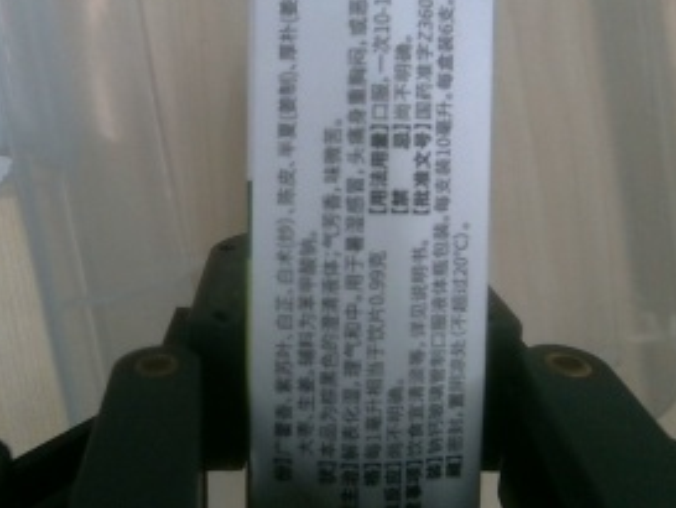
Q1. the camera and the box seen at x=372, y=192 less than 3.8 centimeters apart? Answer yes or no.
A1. no

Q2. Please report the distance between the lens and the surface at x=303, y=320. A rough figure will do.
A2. 7 centimeters

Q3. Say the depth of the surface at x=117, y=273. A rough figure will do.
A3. 19 centimeters

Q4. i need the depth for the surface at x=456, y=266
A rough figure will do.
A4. 7 centimeters

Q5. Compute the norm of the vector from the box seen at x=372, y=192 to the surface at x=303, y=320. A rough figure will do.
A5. 2 centimeters

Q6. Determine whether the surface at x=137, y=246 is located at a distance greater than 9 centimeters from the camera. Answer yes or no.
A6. yes

